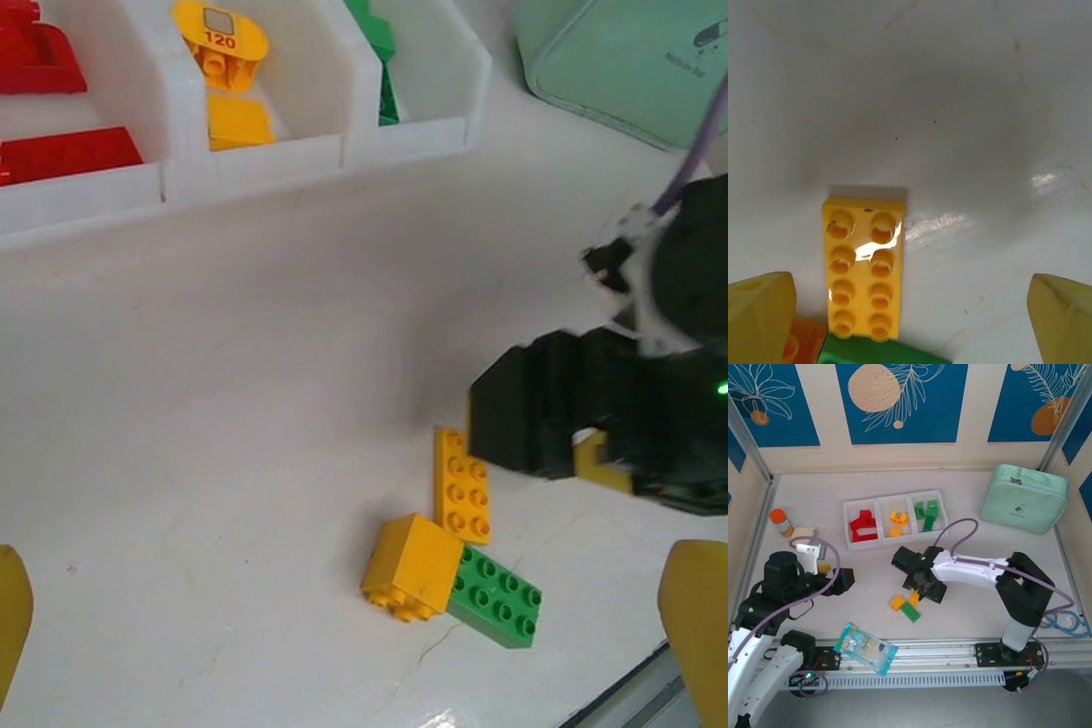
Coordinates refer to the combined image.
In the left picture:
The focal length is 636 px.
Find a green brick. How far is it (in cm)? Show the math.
Position in the image: (493, 596)
Opposite edges: (478, 630), (512, 573)
Span in the image = √((512 − 478)² + (630 − 573)²) = 66 px
Physical span ≈ 3.5 cm
Depth = focal length × physical span ÷ span in the image = 636 × 3.5 ÷ 66 = 33.7 cm
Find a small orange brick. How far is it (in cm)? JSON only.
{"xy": [413, 564], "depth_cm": 30.5}
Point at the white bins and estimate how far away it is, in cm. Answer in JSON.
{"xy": [58, 221], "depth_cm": 29.1}
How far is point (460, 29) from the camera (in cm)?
44.3
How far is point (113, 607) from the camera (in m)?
0.267
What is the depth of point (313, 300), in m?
0.381
